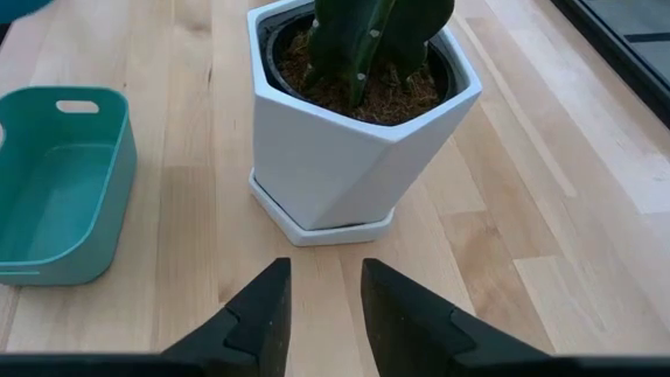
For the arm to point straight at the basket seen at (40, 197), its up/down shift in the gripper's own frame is 5 centimetres down.
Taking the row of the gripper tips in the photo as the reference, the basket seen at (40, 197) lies above it.
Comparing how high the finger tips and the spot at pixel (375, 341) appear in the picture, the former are higher.
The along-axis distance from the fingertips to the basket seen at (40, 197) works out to 20 centimetres.
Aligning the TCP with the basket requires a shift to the left.
